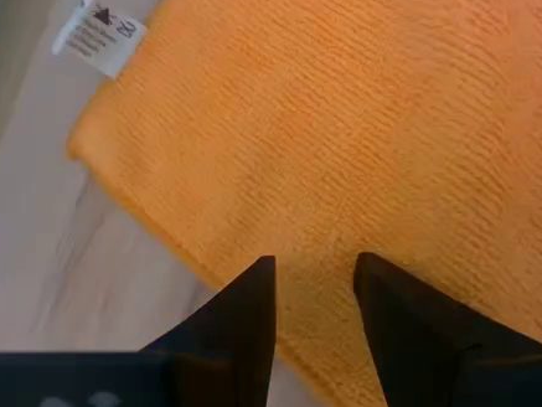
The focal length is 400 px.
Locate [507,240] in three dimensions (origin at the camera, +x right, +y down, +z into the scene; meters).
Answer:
(0.057, 0.009, 0.095)

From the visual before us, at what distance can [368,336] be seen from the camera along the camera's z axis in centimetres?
9.6

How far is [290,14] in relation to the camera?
0.12 metres

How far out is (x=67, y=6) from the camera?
14.2cm

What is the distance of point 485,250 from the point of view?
9.6 cm

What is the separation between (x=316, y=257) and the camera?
0.358 feet

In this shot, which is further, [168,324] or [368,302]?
[168,324]

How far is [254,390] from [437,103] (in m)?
0.08

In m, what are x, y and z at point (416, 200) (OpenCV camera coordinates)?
(0.037, -0.001, 0.103)

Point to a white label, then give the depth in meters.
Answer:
[101,36], 0.131 meters

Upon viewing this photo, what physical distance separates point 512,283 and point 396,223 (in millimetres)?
30

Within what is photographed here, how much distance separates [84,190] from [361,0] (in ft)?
0.34

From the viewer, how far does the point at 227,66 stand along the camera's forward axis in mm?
122

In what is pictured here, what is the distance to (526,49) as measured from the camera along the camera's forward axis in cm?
9.7

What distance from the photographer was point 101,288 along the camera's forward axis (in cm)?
13.2

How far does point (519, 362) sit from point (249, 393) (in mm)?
41

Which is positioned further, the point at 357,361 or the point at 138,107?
the point at 138,107

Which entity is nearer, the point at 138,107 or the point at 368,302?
the point at 368,302
